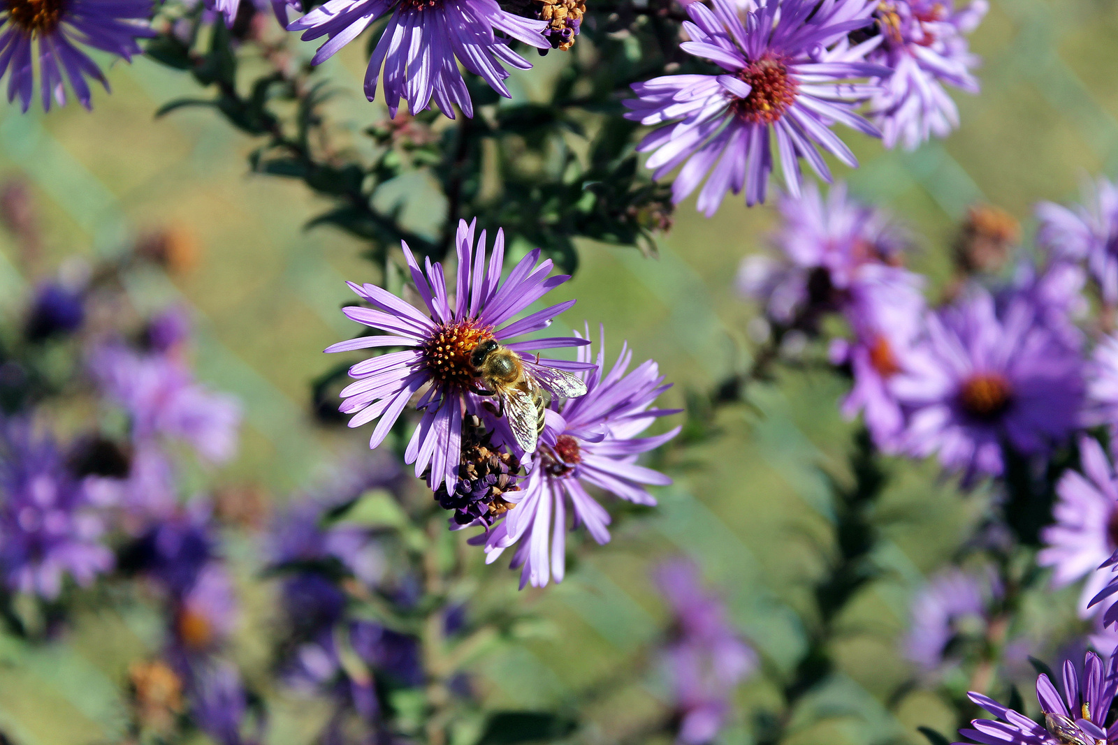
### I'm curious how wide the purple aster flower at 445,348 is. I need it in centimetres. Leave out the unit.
3.3

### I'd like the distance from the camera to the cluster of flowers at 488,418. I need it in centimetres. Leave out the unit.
17.2

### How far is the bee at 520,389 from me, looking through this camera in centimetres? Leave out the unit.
17.1

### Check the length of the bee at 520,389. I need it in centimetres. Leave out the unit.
1.2

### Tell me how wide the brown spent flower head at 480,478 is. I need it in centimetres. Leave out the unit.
1.1

